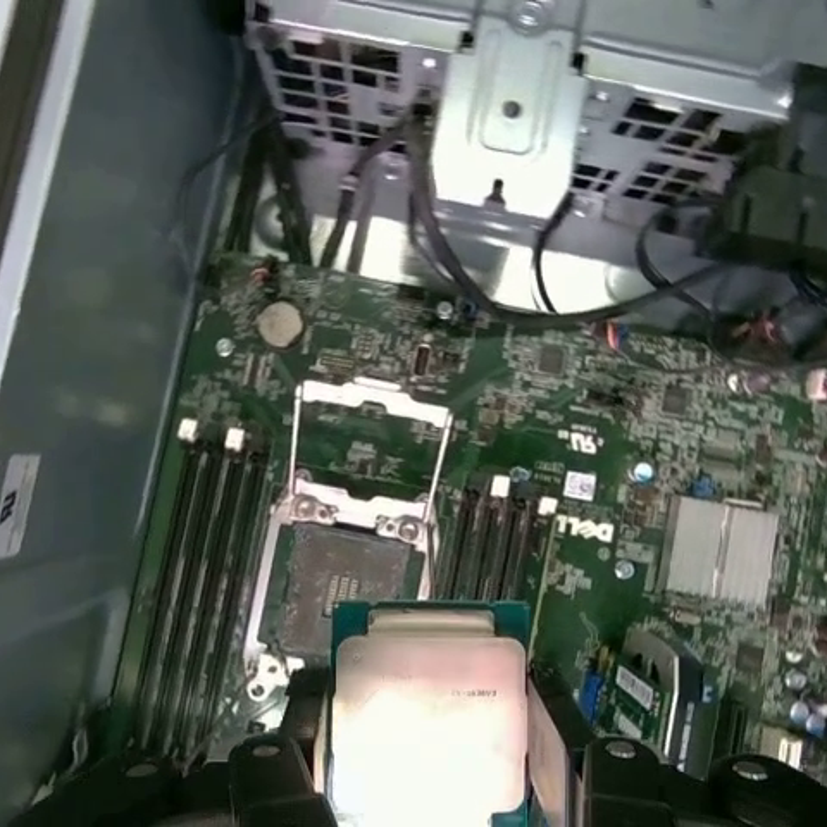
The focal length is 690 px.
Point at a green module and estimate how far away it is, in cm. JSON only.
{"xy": [376, 443], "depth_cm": 30.7}
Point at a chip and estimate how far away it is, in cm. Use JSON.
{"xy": [336, 564], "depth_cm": 30.0}
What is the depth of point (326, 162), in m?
0.334
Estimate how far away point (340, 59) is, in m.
0.255
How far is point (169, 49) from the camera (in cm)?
23.8
